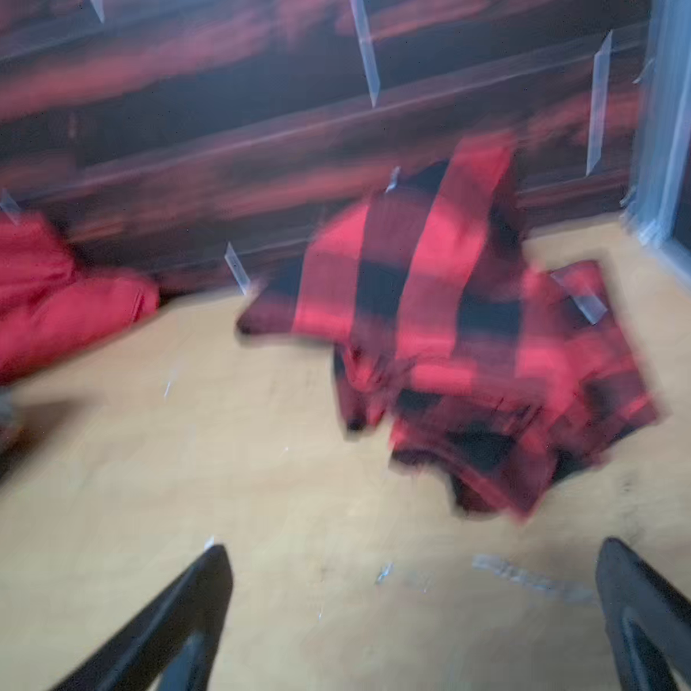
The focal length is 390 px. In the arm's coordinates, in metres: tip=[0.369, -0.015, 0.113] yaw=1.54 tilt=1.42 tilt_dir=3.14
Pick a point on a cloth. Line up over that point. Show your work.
Cloth: pixel (456, 334)
Where the gripper would land: below the picture
Gap right in the picture ≈ 0.027 m
Gap up in the picture ≈ 0.129 m
Picture right, in the arm's axes = (cos(yaw), sin(yaw)) = (cos(1.54), sin(1.54)) = (0.031, 1.000)
Picture up, in the arm's axes = (-sin(yaw), cos(yaw)) = (-1.000, 0.031)
Move = gap right × picture right + gap up × picture up = 0.027 × (0.031, 1.000) + 0.129 × (-1.000, 0.031) = (-0.128, 0.031) m
Target = tip + move = (0.369, -0.015) + (-0.128, 0.031) = (0.241, 0.016) m
Distance to move = √((-0.128)² + 0.031²) = 0.132 m
Lined up to begin with (within 0.02 m)? 0.132 ≥ 0.02, so no
